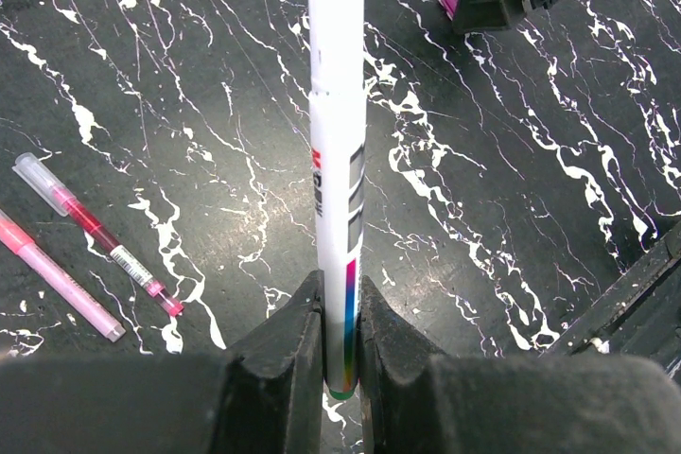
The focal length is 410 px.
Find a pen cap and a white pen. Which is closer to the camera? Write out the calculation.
Pen cap: pixel (32, 170), depth ≈ 25.6 cm
White pen: pixel (341, 147), depth ≈ 7.2 cm
Depths: 7.2 < 25.6
Closer to the camera: white pen
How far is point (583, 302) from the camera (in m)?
0.36
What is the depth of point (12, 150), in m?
0.27
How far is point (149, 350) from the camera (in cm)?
26.9
